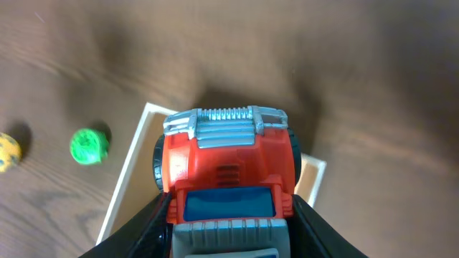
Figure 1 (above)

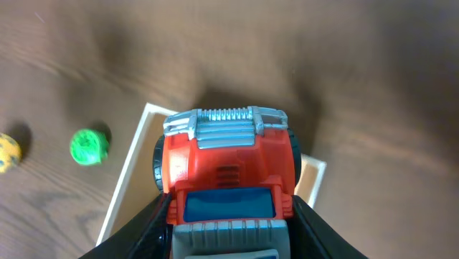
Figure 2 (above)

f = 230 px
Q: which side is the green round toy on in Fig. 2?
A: Left
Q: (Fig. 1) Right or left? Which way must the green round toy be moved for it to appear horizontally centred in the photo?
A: Right
